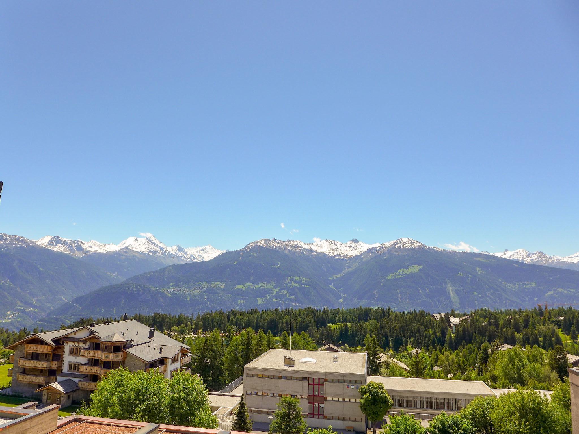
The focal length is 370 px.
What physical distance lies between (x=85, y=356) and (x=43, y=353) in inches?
419

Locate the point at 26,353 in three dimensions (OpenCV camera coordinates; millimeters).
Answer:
(-51938, 26990, 73312)

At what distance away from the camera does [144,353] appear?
6975 cm

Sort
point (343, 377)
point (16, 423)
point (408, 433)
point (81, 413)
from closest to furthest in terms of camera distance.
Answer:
point (16, 423) < point (408, 433) < point (81, 413) < point (343, 377)

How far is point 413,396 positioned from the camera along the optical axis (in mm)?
64625

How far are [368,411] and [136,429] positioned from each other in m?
42.1

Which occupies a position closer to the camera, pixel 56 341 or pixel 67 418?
pixel 67 418

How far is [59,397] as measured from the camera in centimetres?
6725

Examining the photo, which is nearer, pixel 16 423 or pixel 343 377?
pixel 16 423

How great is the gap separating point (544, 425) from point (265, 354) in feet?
155

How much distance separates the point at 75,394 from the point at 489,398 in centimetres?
6987

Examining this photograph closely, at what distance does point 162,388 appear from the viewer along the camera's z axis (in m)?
42.7

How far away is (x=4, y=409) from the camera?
20.5 metres

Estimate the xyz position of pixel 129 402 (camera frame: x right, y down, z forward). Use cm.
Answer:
(-1766, 2040, 4078)

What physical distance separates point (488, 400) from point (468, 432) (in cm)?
771

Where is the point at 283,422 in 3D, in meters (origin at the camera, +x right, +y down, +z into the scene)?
(-0.79, 28.01, 50.53)

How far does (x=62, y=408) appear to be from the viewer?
211 ft

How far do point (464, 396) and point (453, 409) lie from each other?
9.77 ft

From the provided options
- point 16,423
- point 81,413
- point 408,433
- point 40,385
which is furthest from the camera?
point 40,385

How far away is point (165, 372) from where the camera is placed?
72.3 m

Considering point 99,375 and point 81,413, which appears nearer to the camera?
point 81,413

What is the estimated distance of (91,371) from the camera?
68312 millimetres

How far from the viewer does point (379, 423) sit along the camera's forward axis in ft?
203
